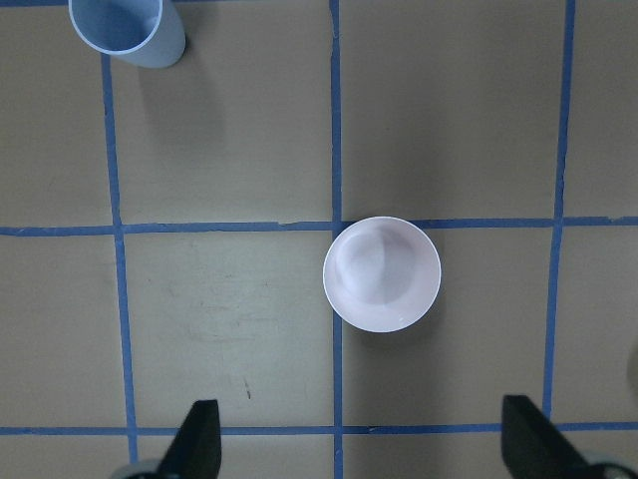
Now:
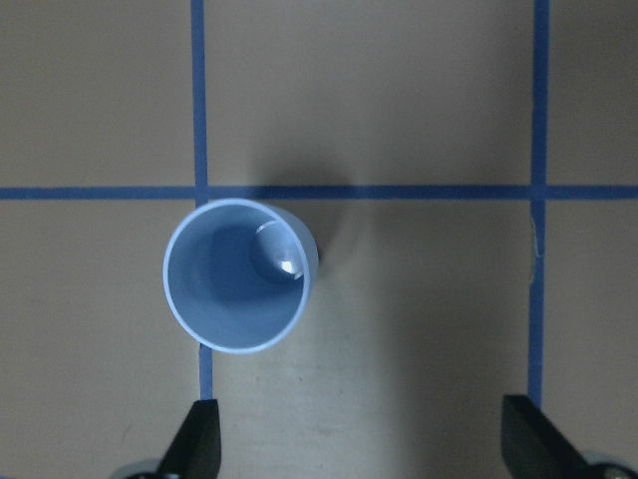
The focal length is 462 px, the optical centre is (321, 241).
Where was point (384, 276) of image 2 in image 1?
[235, 56]
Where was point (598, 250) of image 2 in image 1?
[373, 33]
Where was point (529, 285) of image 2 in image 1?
[331, 58]
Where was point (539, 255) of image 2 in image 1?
[336, 37]
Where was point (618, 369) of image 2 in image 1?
[389, 114]
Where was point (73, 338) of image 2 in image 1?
[8, 114]
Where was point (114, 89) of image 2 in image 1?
out of view
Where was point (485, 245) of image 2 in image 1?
[302, 31]
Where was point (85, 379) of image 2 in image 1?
[19, 145]
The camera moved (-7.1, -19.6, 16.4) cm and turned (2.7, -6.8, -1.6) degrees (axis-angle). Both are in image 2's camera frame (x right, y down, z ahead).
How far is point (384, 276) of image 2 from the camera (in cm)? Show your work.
Same point in image 1: (235, 56)
Lens distortion: small
Without the rotation = (235, 56) rotated by (-2.7, 6.8, 1.6) degrees = (296, 82)
Parallax in y = 82 - 276 = -194 px
Pixels from centre = 82 - 241 = -159 px
Depth = (focal length × move down - pixels from centre × move ahead) / parallax = (462 × (-19.6) - (-159) × 16.4) / (-194) = (-9055.2 - (-2607.6)) / (-194) = -6447.6 / (-194) = 33.2 cm
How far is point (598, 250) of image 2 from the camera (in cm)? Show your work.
Same point in image 1: (373, 33)
Lens distortion: small
Without the rotation = (373, 33) rotated by (-2.7, 6.8, 1.6) degrees = (433, 57)
Parallax in y = 57 - 250 = -193 px
Pixels from centre = 57 - 241 = -184 px
Depth = (focal length × move down - pixels from centre × move ahead) / parallax = (462 × (-19.6) - (-184) × 16.4) / (-193) = (-9055.2 - (-3017.6)) / (-193) = -6037.6 / (-193) = 31.3 cm
